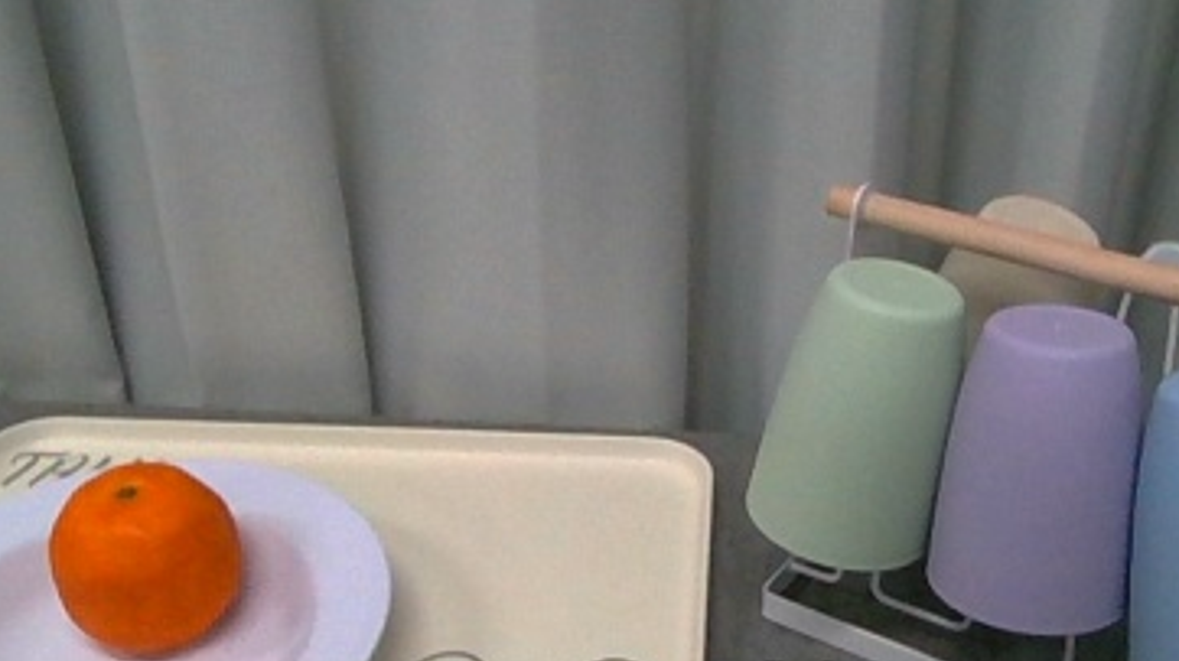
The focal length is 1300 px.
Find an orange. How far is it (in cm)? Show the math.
Position in the image: (148, 555)
Edge pixels: (104, 474), (190, 646)
Apparent size = sqrt((190 - 104)^2 + (646 - 474)^2) = 192 px
Real size: about 7.8 cm
Distance from the camera = focal length * real size / apparent size = 1300 * 7.8 / 192 = 52.8 cm
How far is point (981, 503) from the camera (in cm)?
47.3
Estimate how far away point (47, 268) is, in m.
0.682
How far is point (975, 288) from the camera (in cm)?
51.8
